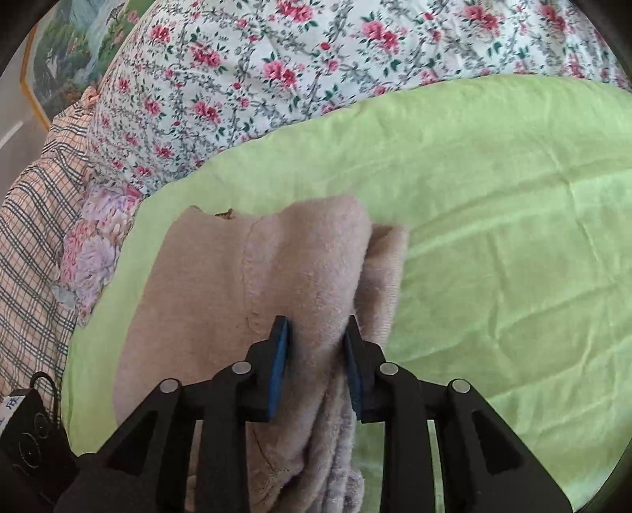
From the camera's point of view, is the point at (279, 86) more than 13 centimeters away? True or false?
True.
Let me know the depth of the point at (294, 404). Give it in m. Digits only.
0.089
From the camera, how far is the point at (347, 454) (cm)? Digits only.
8.6
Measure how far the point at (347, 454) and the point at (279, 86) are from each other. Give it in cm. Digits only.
38.6
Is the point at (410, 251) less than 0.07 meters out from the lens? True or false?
False.
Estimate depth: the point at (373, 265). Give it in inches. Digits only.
5.9
